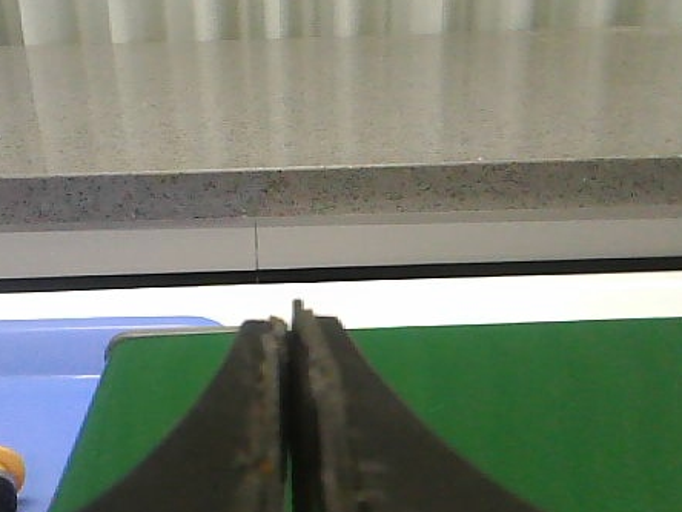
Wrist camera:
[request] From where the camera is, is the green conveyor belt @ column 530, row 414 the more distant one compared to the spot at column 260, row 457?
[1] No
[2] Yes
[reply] 2
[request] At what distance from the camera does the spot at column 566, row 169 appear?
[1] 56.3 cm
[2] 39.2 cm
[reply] 1
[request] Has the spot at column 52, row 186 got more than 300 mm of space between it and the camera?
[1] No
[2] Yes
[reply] 2
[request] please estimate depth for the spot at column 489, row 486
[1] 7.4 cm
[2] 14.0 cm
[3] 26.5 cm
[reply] 1
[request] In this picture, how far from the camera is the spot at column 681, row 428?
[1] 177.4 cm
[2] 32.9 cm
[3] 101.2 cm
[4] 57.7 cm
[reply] 2
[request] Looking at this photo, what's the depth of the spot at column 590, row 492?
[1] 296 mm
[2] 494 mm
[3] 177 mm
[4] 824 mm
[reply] 1
